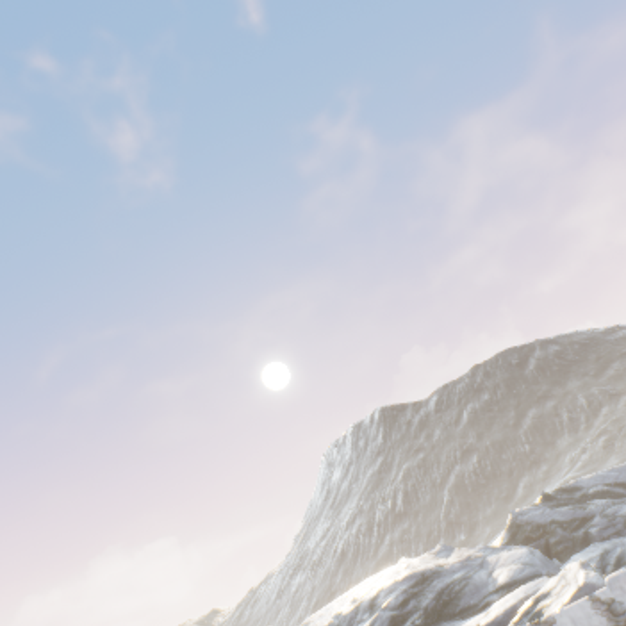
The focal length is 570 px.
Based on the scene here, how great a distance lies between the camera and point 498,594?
27842 mm

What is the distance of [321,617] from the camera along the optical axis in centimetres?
3304

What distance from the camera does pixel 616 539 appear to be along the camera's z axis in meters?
30.7

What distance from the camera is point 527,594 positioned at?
2509 cm

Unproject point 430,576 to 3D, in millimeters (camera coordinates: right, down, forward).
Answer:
(6630, 15064, 31280)

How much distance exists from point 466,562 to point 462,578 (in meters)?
2.08

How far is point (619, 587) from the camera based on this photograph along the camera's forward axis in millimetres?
15929

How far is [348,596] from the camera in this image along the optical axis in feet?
111

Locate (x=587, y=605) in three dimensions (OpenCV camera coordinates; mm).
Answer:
(8135, 8763, 16360)

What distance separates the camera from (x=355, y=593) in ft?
111

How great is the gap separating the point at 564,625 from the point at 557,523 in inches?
847

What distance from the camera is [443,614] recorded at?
28246mm

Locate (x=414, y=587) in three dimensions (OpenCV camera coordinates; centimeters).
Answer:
(556, 1522, 3036)

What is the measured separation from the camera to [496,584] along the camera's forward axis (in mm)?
28800
